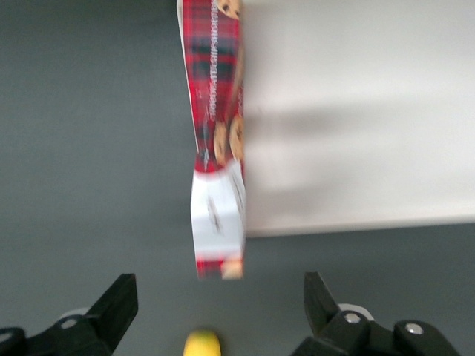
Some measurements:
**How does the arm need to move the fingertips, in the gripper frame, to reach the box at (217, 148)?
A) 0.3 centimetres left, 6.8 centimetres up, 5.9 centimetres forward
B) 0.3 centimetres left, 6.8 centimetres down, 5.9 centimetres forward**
A)

